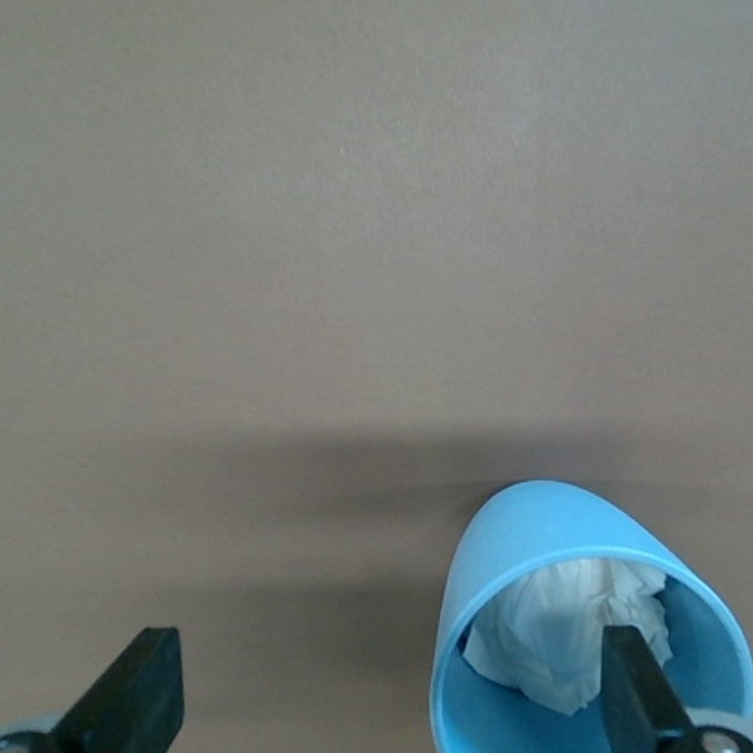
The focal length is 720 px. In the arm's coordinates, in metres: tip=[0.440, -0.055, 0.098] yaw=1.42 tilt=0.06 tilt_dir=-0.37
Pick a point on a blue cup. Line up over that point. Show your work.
Blue cup: at (509, 750)
Spot straight below the gripper: (415, 496)
Gap right in the image ≈ 0.029 m
Gap up in the image ≈ -0.052 m
Image right, in the arm's axes = (cos(yaw), sin(yaw)) = (cos(1.42), sin(1.42)) = (0.150, 0.989)
Image up, in the arm's axes = (-sin(yaw), cos(yaw)) = (-0.989, 0.150)
Move = gap right × image right + gap up × image up = 0.029 × (0.150, 0.989) + (-0.052) × (-0.989, 0.150) = (0.056, 0.021) m
New position = tip + move = (0.440, -0.055) + (0.056, 0.021) = (0.496, -0.034) m
Distance to move = √(0.056² + 0.021²) = 0.060 m
Lined up to begin with (within 0.02 m)? 0.060 ≥ 0.02, so no
